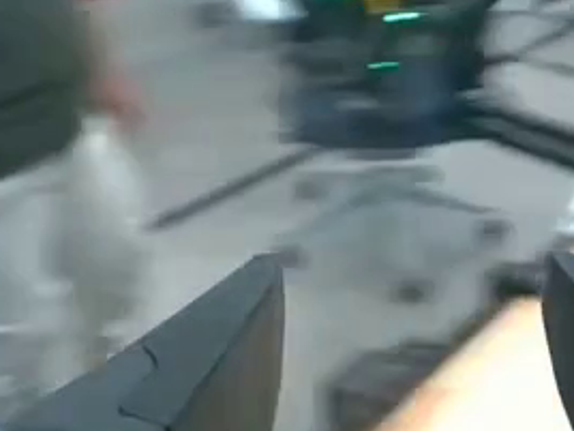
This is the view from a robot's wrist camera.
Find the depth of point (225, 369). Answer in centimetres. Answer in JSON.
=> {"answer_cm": 7.5}
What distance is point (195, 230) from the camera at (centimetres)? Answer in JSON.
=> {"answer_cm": 211.2}
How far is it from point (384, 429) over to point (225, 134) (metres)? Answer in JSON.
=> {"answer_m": 2.236}
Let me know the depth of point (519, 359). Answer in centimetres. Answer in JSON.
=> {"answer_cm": 53.1}
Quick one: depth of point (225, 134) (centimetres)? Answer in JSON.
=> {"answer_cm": 265.7}
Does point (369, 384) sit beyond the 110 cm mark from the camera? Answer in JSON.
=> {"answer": false}
